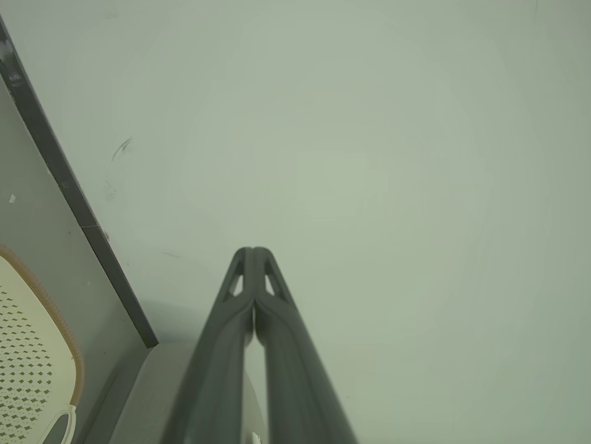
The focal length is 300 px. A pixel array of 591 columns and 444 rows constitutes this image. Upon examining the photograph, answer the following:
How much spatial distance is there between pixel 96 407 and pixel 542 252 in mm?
914

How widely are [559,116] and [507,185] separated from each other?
0.128 m

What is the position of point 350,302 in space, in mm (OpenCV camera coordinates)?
(119, 174, 678)

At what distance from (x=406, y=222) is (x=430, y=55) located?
10.89 inches

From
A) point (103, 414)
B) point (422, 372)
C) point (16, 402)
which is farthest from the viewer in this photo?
point (422, 372)

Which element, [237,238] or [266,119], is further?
[237,238]

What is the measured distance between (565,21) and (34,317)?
2.694 ft

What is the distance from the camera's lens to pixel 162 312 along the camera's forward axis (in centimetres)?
80.9

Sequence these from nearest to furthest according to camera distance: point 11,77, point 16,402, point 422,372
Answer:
point 16,402
point 11,77
point 422,372

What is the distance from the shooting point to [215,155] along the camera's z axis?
553mm

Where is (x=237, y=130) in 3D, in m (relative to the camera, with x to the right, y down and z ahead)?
(-0.103, -0.165, 0.528)

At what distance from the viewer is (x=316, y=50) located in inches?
18.17

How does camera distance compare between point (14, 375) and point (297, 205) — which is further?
point (297, 205)

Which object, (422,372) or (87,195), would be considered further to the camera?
(422,372)

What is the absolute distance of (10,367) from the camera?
380 mm

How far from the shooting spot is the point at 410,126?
0.506 metres

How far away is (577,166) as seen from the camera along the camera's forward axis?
51.8 centimetres

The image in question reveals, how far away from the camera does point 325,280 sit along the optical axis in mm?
658

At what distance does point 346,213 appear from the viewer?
59.6cm

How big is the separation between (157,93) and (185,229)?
0.288 meters

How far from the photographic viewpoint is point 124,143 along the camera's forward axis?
531 mm

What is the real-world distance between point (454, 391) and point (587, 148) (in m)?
0.648

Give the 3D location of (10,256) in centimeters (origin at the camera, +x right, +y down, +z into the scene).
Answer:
(-34.5, 4.3, 31.9)
